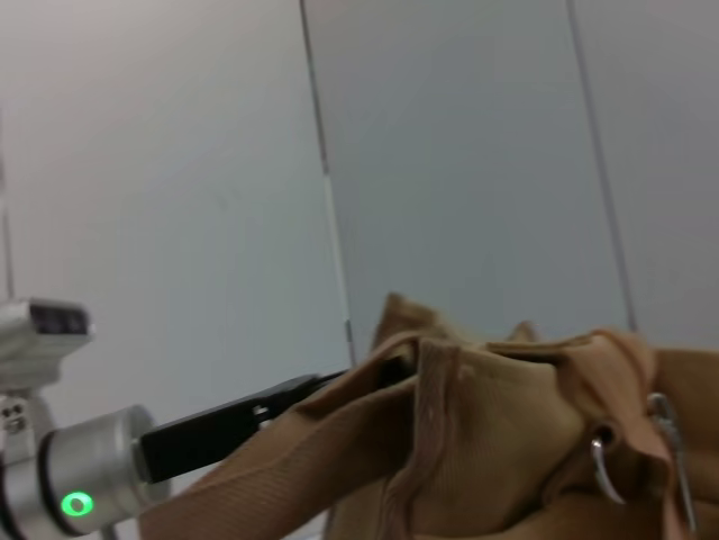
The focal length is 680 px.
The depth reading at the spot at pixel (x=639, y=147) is 618 mm.
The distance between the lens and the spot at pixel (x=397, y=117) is 849 mm.
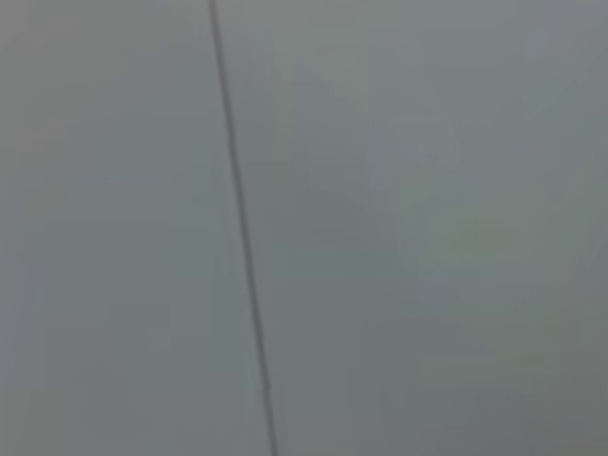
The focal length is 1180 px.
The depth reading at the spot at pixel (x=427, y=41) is 676 mm.
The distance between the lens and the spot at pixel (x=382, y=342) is 670 mm.
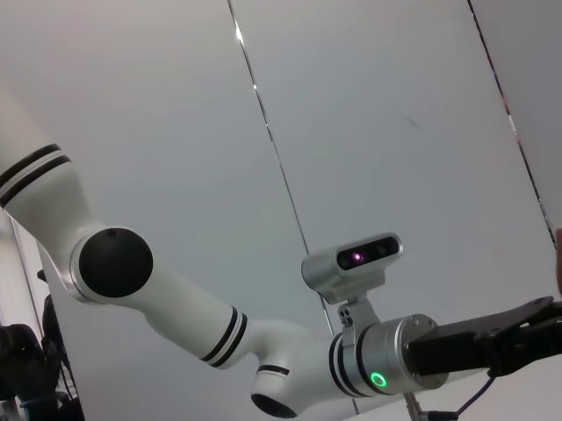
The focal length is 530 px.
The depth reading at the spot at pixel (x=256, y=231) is 848 mm.
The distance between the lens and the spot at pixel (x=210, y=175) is 849 mm.
